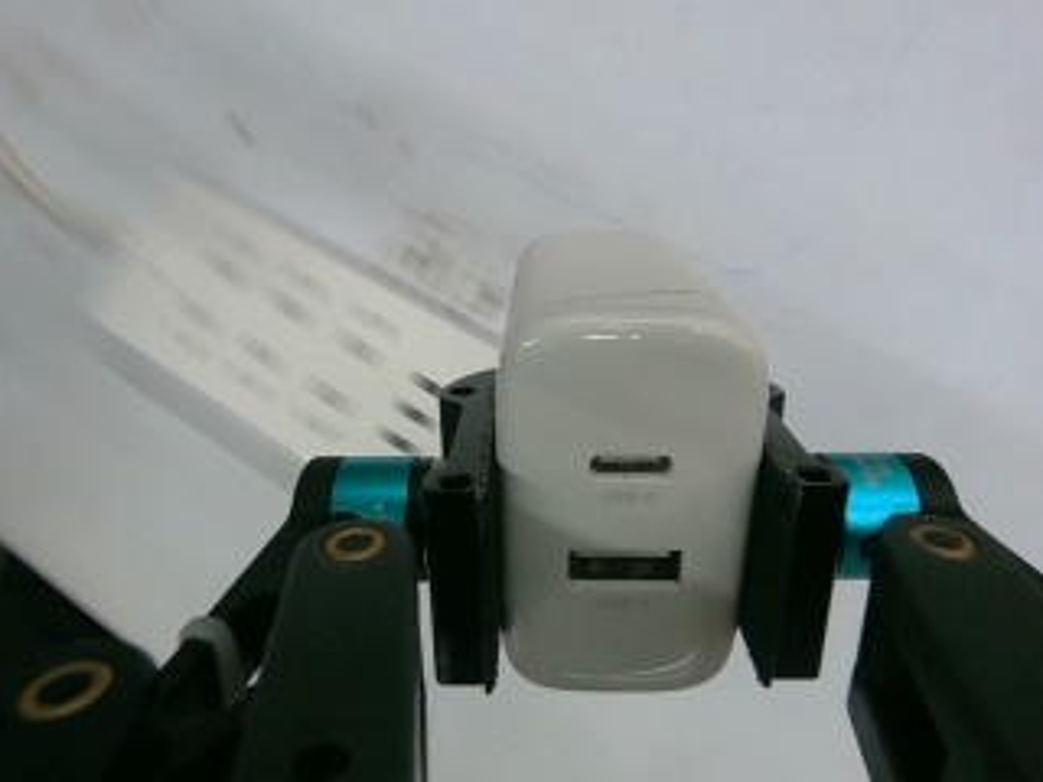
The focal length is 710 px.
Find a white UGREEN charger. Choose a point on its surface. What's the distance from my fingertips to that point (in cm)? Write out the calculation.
Where the fingertips would meet: pixel (586, 431), depth ~ 11.2 cm
White UGREEN charger: pixel (630, 415), depth ~ 8.1 cm
Ahead = object depth - fingertip depth = 8.1 - 11.2 = -3.1 cm
Right of the fingertips ~ 0.3 cm
Down from the fingertips ~ -0.4 cm
Total distance = sqrt(ahead**2 + right**2 + down**2) = sqrt((-3.1)**2 + 0.3**2 + (-0.4)**2) = 3.1 cm
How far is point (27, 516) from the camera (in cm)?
36.8
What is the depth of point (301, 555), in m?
0.07
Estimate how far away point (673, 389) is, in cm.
8.0
